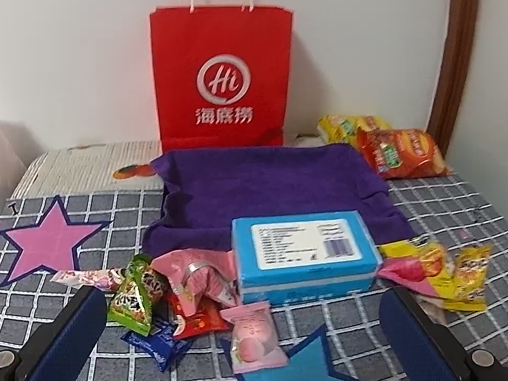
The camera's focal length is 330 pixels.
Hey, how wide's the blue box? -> I'd say 9.9 cm.
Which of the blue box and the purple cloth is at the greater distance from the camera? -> It's the purple cloth.
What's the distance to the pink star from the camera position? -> The pink star sits about 39.8 cm away.
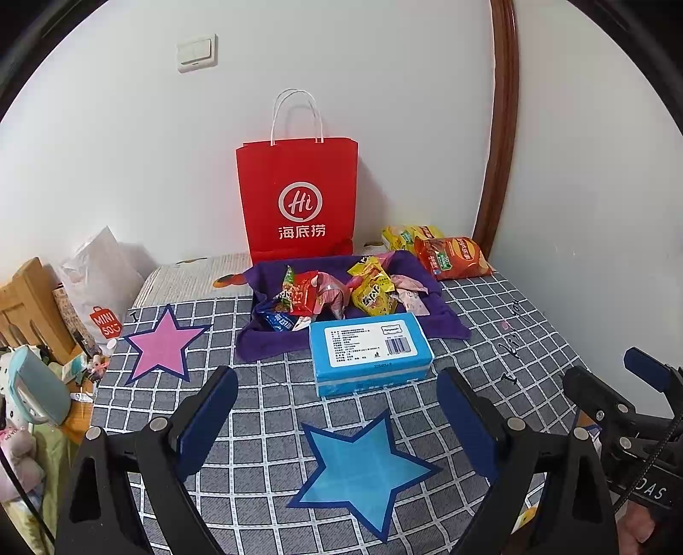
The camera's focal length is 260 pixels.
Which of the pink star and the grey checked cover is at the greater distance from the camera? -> It's the pink star.
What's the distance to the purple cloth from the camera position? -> The purple cloth sits about 36.7 cm away.
